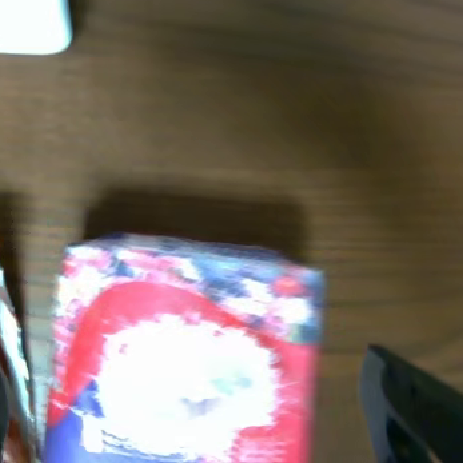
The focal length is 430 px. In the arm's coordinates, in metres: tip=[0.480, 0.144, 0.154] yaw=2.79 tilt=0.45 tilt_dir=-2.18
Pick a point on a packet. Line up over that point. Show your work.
Packet: at (188, 315)
Spot straight below the gripper: (144, 309)
Offset right in the image ≈ 0.020 m
Offset up in the image ≈ -0.003 m
Image right, in the arm's axes = (cos(yaw), sin(yaw)) = (cos(2.79), sin(2.79)) = (-0.939, 0.344)
Image up, in the arm's axes = (-sin(yaw), cos(yaw)) = (-0.344, -0.939)
Move = offset right · image right + offset up · image up = 0.020 · (-0.939, 0.344) + (-0.003) · (-0.344, -0.939) = (-0.018, 0.010) m
Target = tip + move = (0.480, 0.144) + (-0.018, 0.010) = (0.462, 0.154) m
Length of the move = √((-0.018)² + 0.010²) = 0.021 m
Already lined up (within 0.02 m)? 0.021 ≥ 0.02, so no
